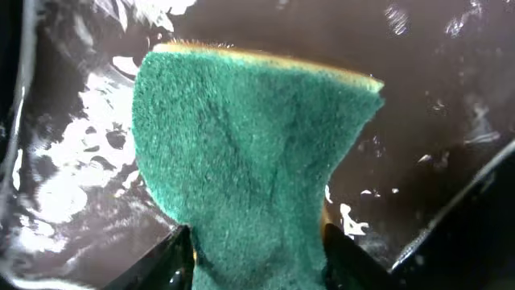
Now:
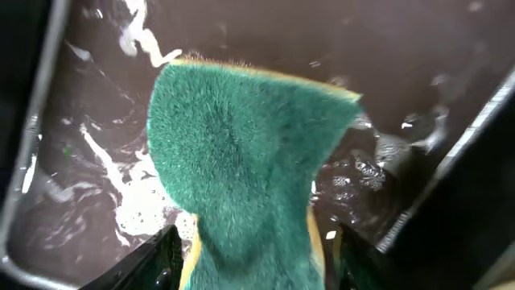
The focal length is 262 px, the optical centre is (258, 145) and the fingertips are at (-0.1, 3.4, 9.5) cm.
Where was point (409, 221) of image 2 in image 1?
[430, 236]
